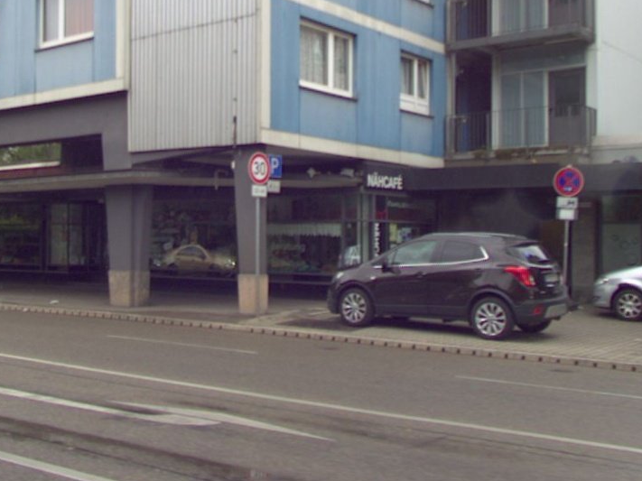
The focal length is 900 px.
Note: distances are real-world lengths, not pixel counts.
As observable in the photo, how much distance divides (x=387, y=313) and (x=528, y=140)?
9.48 metres

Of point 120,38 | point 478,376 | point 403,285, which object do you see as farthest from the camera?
point 120,38

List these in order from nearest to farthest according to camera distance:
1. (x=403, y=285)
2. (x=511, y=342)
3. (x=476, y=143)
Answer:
(x=511, y=342) < (x=403, y=285) < (x=476, y=143)

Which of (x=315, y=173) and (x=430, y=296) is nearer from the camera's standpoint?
(x=430, y=296)

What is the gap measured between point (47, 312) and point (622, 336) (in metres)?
11.7

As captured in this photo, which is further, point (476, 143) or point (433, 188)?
point (476, 143)

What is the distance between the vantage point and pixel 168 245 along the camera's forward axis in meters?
23.9

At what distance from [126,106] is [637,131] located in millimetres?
13697

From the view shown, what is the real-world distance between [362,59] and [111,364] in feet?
37.8

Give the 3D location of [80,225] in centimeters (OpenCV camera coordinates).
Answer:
(-742, -45, 2710)

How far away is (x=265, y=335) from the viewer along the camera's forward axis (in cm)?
1606

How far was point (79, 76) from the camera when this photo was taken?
19911 millimetres

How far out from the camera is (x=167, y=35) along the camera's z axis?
1853 centimetres

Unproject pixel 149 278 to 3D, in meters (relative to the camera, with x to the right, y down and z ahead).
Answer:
(-3.77, 0.81, 19.39)

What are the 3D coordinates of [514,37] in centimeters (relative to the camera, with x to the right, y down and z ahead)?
(460, -479, 2240)

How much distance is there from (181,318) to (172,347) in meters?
5.16

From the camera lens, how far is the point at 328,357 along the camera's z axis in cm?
1211

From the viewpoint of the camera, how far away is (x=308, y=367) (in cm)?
1099

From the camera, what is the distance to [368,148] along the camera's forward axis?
20.4m

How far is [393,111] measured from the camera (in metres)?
21.3

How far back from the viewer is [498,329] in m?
14.6

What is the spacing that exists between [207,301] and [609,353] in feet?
34.7
